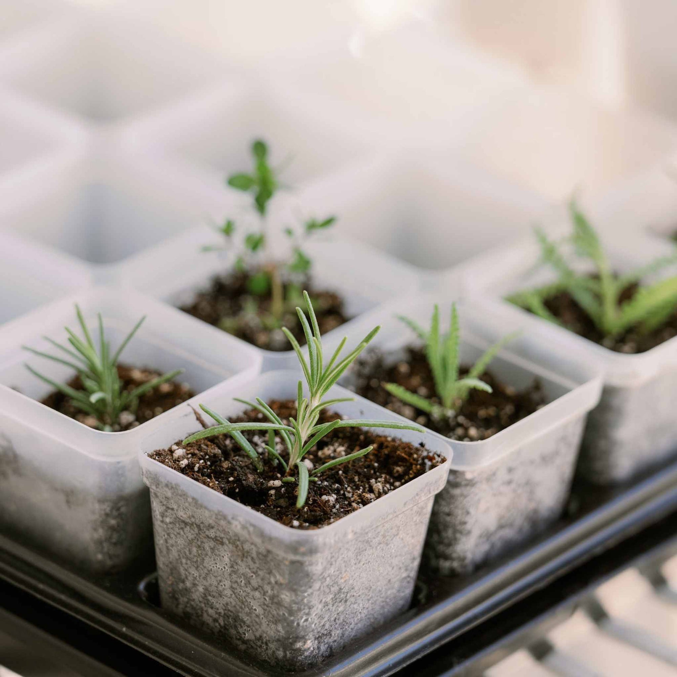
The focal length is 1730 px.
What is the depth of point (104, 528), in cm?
51.0
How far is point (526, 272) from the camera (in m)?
0.62
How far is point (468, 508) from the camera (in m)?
0.52
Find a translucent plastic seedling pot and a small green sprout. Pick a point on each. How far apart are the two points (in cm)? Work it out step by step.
Translucent plastic seedling pot: at (275, 558), depth: about 45.9 cm
Small green sprout: at (305, 411), depth: about 48.3 cm
Offset in the image plane: about 3.9 cm
Depth offset = 48.3 - 45.9 = 2.4 cm
Straight-line distance = sqrt(offset in the image plane^2 + depth offset^2) = sqrt(3.9^2 + 2.4^2) = 4.6 cm
